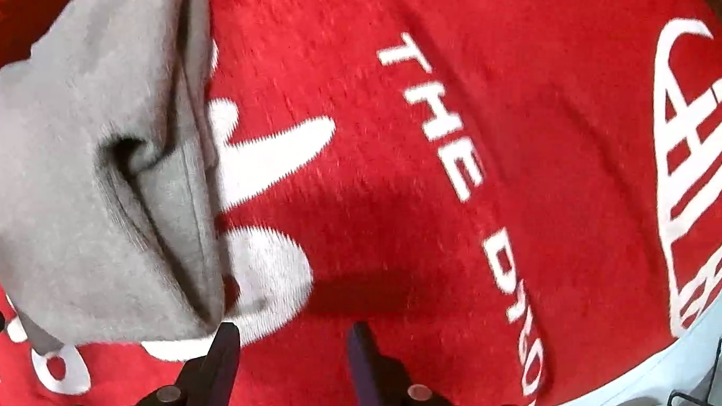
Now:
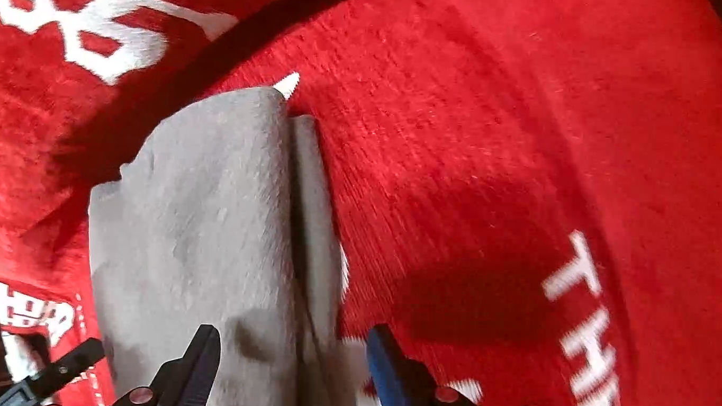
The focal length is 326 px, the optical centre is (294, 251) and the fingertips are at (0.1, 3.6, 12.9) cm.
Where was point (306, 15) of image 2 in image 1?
out of view
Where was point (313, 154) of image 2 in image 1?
[203, 0]
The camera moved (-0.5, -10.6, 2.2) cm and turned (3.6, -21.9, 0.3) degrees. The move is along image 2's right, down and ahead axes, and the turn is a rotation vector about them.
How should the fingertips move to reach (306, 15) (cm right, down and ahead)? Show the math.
In image 1: out of view, so can't triangulate
Depth by eye ≈ 15.6 cm
Right of the camera ≈ 0.7 cm
Down from the camera ≈ -14.0 cm
From the fingertips = (right, down, depth) - fingertips = (0.7, -14.0, 15.6) - (0.1, 3.6, 12.9) = (0.6, -17.6, 2.7) cm
Between the fingers? no
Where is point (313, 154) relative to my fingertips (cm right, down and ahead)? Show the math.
In image 1: (203, 0)
Lens distortion: too large to triangulate
Depth by eye ≈ 14.7 cm
Right of the camera = (x - centre x) · depth / focal length = (313 - 294) · 14.7 / 326 = 0.9 cm
Down from the camera = (y - centre y) · depth / focal length = (154 - 251) · 14.7 / 326 = -4.4 cm
From the fingertips = (right, down, depth) - fingertips = (0.9, -4.4, 14.7) - (0.1, 3.6, 12.9) = (0.8, -8.0, 1.8) cm
Between the fingers? no
